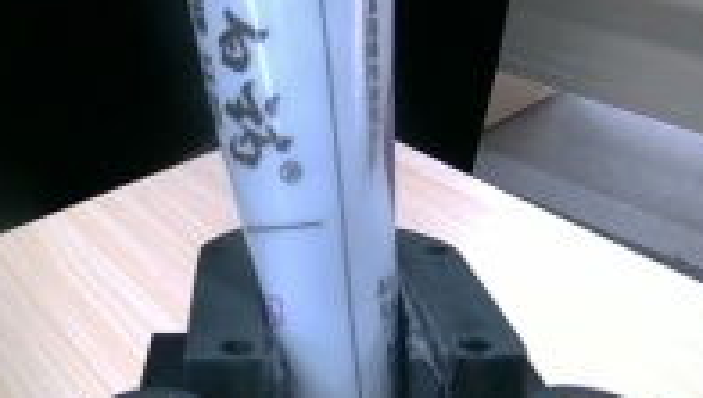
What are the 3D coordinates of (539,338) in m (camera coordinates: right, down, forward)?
(0.087, 0.066, 0.375)

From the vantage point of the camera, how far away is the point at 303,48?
0.068 m

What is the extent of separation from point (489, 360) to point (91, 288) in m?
0.366

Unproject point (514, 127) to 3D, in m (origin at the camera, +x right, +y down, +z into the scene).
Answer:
(0.410, -0.181, 2.084)

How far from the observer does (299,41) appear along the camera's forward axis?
68 millimetres

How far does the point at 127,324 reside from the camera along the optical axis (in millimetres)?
379

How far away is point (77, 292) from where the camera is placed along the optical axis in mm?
402

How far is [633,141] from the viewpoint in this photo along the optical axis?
78.88 inches

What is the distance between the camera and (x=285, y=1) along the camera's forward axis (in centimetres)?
6.7

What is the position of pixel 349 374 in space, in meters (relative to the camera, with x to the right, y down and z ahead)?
(0.000, 0.018, 0.079)

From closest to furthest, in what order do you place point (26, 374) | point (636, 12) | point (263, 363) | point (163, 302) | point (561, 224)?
point (263, 363)
point (26, 374)
point (163, 302)
point (561, 224)
point (636, 12)

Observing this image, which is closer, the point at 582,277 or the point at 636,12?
the point at 582,277

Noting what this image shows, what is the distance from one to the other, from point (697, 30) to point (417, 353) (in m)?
1.507

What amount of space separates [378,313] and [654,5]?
60.29 inches

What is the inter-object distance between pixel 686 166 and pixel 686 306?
5.324 feet

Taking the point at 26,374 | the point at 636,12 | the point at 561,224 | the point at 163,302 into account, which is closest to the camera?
the point at 26,374

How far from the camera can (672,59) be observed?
1.483 metres

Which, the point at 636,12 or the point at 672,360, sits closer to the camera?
the point at 672,360

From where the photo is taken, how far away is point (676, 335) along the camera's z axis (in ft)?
1.242

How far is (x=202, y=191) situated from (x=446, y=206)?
0.496 ft

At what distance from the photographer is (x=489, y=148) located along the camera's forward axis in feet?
6.532

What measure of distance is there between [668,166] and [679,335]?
1631mm
